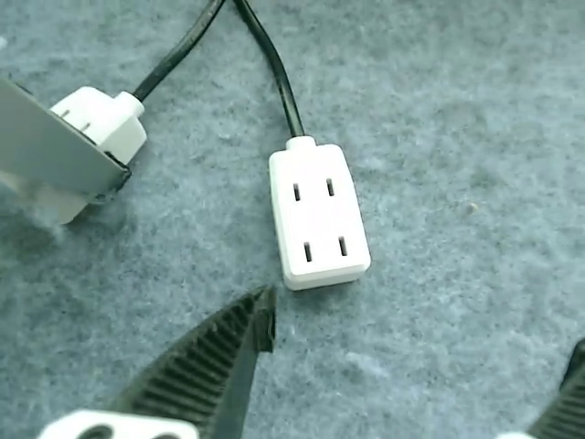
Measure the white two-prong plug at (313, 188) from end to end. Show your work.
Real span: about 5.7 cm
Opposite edges: (304, 136), (330, 284)
Apparent span = sqrt((330 - 304)^2 + (284 - 136)^2) = 150 px
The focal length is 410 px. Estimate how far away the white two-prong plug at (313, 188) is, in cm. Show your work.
Depth = focal length * real span / apparent span = 410 * 5.7 / 150 = 15.6 cm
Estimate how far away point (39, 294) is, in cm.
15.0
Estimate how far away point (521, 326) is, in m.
0.150
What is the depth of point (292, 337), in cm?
14.7
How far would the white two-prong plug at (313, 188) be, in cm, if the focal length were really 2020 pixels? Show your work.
Depth = focal length * real span / apparent span = 2020 * 5.7 / 150 = 76.8 cm
